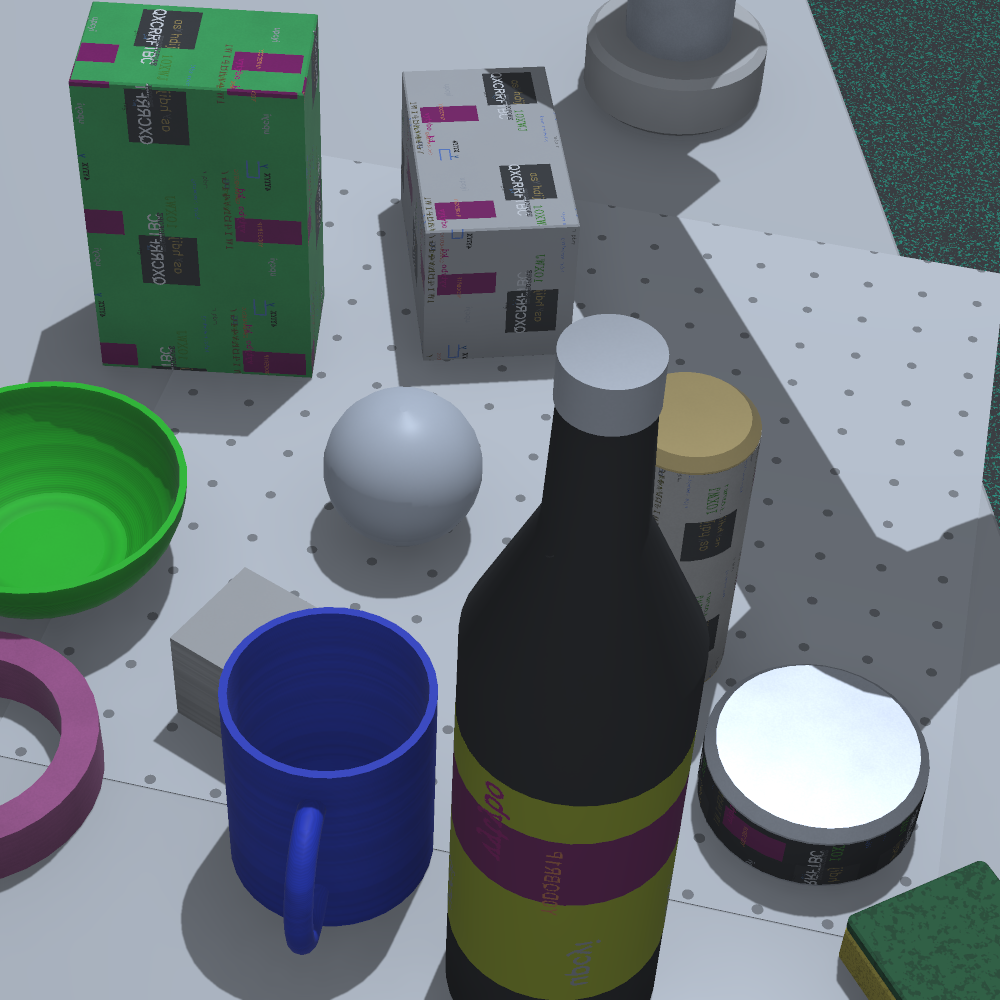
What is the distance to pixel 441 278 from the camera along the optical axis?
3.263ft

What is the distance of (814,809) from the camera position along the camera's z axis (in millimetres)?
819

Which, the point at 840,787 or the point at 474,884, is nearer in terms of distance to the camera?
the point at 474,884

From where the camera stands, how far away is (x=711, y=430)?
0.813 meters

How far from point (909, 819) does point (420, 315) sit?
0.343 m

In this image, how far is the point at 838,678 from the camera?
863 millimetres

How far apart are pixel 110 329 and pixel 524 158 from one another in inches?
7.95

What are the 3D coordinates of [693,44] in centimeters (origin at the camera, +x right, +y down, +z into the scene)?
(9.8, -23.2, 113.7)

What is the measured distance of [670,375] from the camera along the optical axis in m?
0.832

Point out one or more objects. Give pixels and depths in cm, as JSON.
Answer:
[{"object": "mug", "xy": [329, 721], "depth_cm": 84.8}, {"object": "box", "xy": [202, 186], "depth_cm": 94.2}]

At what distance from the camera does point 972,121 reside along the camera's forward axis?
2529 millimetres

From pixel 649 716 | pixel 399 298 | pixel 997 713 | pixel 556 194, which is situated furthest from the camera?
pixel 399 298

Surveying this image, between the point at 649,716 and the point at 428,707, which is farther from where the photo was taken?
the point at 428,707

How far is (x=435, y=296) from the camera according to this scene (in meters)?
1.002

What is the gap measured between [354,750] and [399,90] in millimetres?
443

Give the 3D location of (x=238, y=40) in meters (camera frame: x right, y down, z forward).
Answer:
(-0.109, -0.191, 0.929)

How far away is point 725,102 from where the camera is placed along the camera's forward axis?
1.145 metres

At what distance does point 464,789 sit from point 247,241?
341mm
